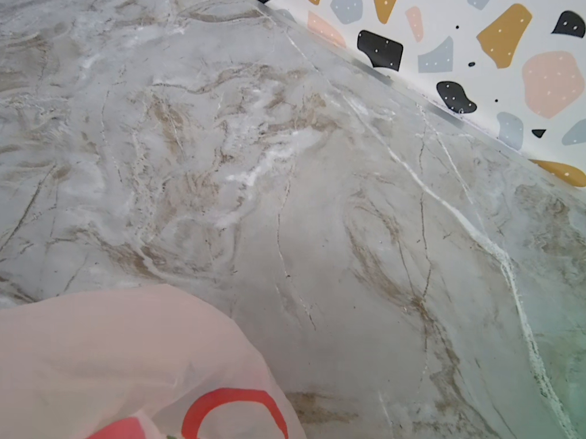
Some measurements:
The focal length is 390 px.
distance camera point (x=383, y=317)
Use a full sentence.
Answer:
Measured from the camera, point (x=383, y=317) is 30.9 centimeters away.
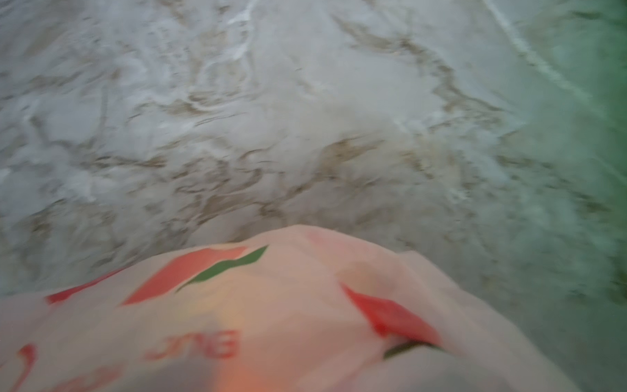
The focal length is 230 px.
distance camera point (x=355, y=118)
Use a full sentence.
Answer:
Measured from the camera, point (x=355, y=118) is 22.0 centimeters away.
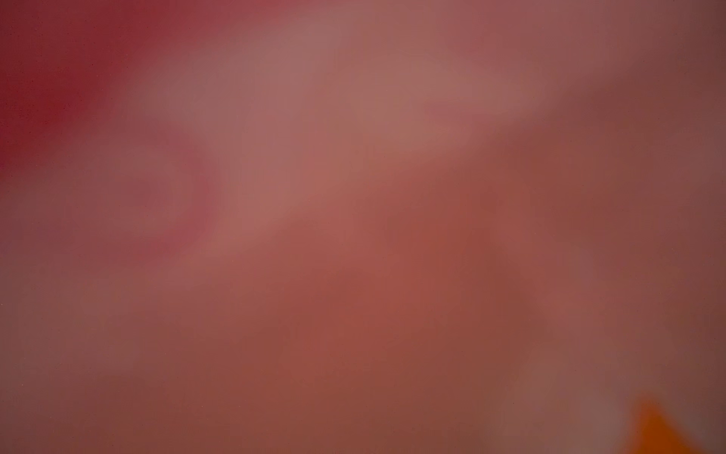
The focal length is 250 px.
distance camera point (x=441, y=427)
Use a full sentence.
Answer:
Measured from the camera, point (x=441, y=427) is 3.5 centimeters away.
